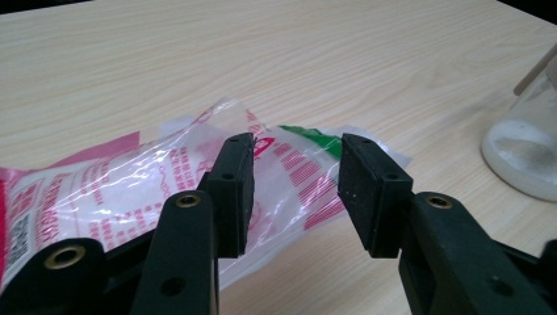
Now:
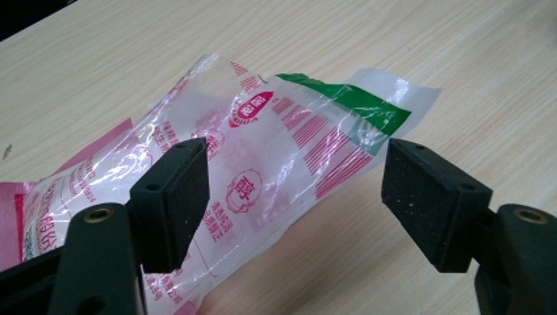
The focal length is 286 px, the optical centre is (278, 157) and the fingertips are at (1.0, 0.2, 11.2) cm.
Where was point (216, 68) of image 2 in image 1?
[233, 112]
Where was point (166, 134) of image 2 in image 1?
[181, 158]
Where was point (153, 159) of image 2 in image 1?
[165, 177]
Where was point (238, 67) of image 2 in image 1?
[251, 115]
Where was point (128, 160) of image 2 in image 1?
[142, 173]
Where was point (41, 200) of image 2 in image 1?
[42, 192]
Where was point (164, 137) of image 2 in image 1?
[179, 160]
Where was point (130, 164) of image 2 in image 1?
[144, 178]
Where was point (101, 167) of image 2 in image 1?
[116, 174]
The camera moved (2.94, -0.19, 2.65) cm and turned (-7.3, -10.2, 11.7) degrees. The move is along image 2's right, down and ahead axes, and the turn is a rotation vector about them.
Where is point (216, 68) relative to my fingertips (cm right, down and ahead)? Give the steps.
In image 1: (233, 112)
Lens distortion: small
With the camera's turn undone = (233, 112) rotated by (7.3, 10.2, -11.7) degrees = (271, 80)
Shift in x = 271 - 216 = 55 px
Pixels from centre = 271 - 278 = -7 px
Depth = (focal length * move right - pixels from centre * move ahead) / shift = (286 * 2.94 - (-7) * 2.65) / 55 = (840.84 - (-18.55)) / 55 = 859.39 / 55 = 15.6 cm
Right of the camera = (x - centre x) * depth / focal length = (216 - 278) * 15.6 / 286 = -3.4 cm
Down from the camera = (y - centre y) * depth / focal length = (68 - 157) * 15.6 / 286 = -4.9 cm
From the fingertips = (right, down, depth) - fingertips = (-3.4, -4.9, 15.6) - (1.0, 0.2, 11.2) = (-4.4, -5.1, 4.4) cm
Is that point where the fingertips would close? no
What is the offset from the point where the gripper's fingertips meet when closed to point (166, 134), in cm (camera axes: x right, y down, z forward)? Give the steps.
In image 1: (181, 158)
Lens distortion: small
With the camera's turn undone = (181, 158) rotated by (7.3, 10.2, -11.7) degrees = (233, 136)
Shift in x = 233 - 166 = 67 px
Pixels from centre = 233 - 278 = -45 px
Depth = (focal length * move right - pixels from centre * move ahead) / shift = (286 * 2.94 - (-45) * 2.65) / 67 = (840.84 - (-119.25)) / 67 = 960.09 / 67 = 14.3 cm
Right of the camera = (x - centre x) * depth / focal length = (166 - 278) * 14.3 / 286 = -5.6 cm
Down from the camera = (y - centre y) * depth / focal length = (134 - 157) * 14.3 / 286 = -1.2 cm
From the fingertips = (right, down, depth) - fingertips = (-5.6, -1.2, 14.3) - (1.0, 0.2, 11.2) = (-6.6, -1.4, 3.1) cm
Is that point where the fingertips would close? no
